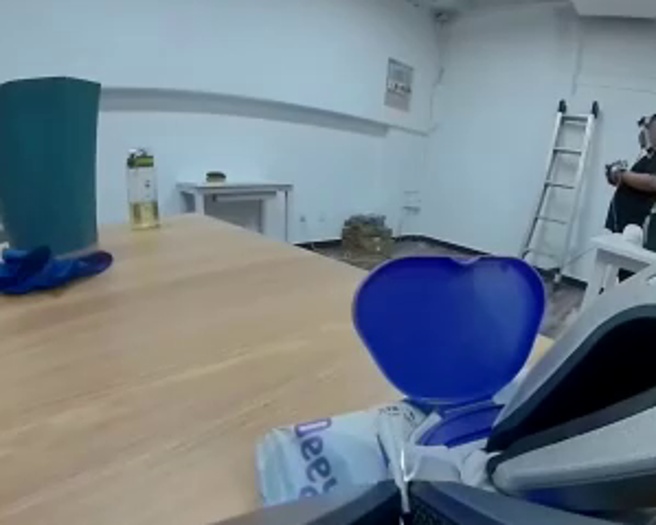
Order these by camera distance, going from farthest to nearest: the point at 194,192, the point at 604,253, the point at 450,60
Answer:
1. the point at 450,60
2. the point at 194,192
3. the point at 604,253

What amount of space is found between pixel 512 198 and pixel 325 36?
2.558 m

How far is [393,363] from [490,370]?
1.93 inches

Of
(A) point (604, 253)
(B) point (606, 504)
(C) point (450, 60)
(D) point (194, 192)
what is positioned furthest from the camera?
(C) point (450, 60)

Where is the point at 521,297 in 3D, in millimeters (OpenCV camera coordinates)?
(99, 16, 151)

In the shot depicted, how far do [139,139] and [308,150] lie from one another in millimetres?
1534

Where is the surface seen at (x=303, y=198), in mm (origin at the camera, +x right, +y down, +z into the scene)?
(-251, -648, 3452)

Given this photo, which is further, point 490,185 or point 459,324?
point 490,185

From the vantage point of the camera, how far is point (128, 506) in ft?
0.372

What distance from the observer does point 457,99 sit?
379.8cm

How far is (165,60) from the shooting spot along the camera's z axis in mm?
2348

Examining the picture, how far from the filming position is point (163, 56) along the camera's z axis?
2.329 metres

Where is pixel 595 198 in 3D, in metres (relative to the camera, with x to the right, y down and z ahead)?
(2.583, -0.742, 2.635)

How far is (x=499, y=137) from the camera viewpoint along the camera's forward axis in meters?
3.410

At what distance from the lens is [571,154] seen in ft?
9.072

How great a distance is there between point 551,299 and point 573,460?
2.999 m

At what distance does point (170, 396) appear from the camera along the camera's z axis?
0.189 meters

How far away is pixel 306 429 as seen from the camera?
0.425 ft

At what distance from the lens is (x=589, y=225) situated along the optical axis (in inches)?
106.24

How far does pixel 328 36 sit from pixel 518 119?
2.166 m

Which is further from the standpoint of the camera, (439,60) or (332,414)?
(439,60)

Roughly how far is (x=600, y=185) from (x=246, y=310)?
11.915 ft

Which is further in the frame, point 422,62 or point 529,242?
point 422,62
